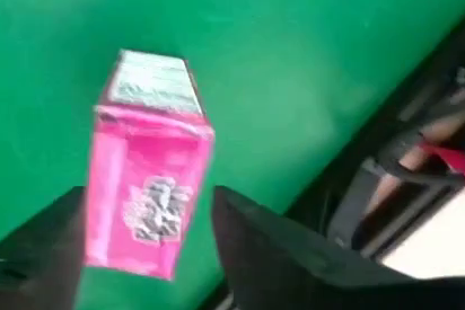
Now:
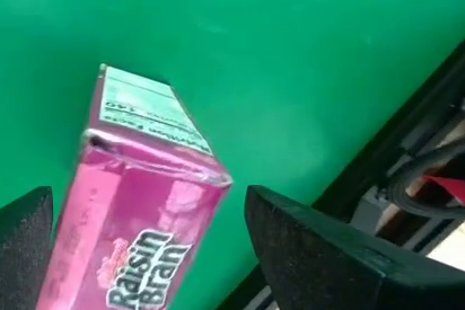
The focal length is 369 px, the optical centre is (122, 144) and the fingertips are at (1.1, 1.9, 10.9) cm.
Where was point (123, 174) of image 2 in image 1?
[129, 138]
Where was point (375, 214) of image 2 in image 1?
[373, 182]
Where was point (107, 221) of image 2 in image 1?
[123, 174]
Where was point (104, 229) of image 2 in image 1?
[121, 180]
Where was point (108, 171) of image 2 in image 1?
[118, 137]
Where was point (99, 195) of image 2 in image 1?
[114, 155]
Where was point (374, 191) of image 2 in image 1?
[371, 160]
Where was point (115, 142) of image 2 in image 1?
[121, 116]
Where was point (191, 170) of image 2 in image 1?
[182, 130]
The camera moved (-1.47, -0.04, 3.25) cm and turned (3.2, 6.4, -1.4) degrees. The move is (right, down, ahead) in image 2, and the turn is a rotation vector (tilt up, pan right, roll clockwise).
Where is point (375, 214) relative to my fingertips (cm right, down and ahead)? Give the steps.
In image 1: (373, 182)
Lens distortion: small
Without the rotation = (373, 182) rotated by (-3.2, -6.4, 1.4) degrees = (317, 205)
Parallax in x = 317 − 375 = -58 px
Pixels from centre = 317 − 122 = 195 px
Depth = (focal length × move right − pixels from centre × move ahead) ÷ parallax = (369 × (-1.47) − 195 × 3.25) ÷ (-58) = (-542.43 − 633.75) ÷ (-58) = -1176.18 ÷ (-58) = 20.3 cm
Right of the camera ≈ 14.1 cm
Down from the camera ≈ 3.9 cm
Offset = (right, down, depth) − fingertips = (14.1, 3.9, 20.3) − (1.1, 1.9, 10.9) = (13.0, 2.0, 9.4) cm
If I closed now, would that point be between the fingertips? no
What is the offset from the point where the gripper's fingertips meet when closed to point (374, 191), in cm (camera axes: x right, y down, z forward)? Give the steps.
In image 1: (371, 160)
Lens distortion: small
Without the rotation = (371, 160) rotated by (-3.2, -6.4, 1.4) degrees = (315, 184)
Parallax in x = 315 − 374 = -59 px
Pixels from centre = 315 − 122 = 193 px
Depth = (focal length × move right − pixels from centre × move ahead) ÷ parallax = (369 × (-1.47) − 193 × 3.25) ÷ (-59) = (-542.43 − 627.25) ÷ (-59) = -1169.68 ÷ (-59) = 19.8 cm
Right of the camera ≈ 13.7 cm
Down from the camera ≈ 2.5 cm
Offset = (right, down, depth) − fingertips = (13.7, 2.5, 19.8) − (1.1, 1.9, 10.9) = (12.6, 0.6, 8.9) cm
If I closed now, would that point be between the fingertips? no
